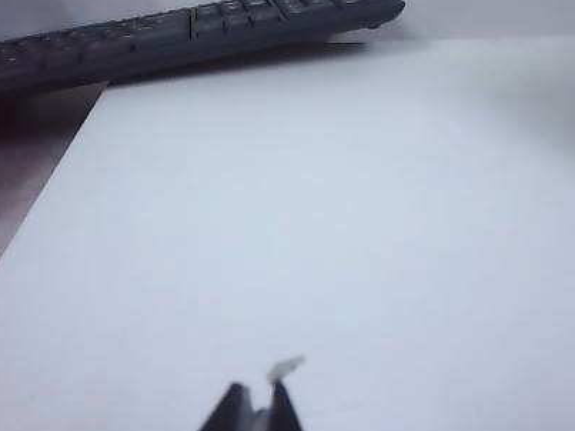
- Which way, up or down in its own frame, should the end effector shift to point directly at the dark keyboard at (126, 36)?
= down
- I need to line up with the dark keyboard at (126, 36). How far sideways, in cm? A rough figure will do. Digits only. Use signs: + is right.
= -13
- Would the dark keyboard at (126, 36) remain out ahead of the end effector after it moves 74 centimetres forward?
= no
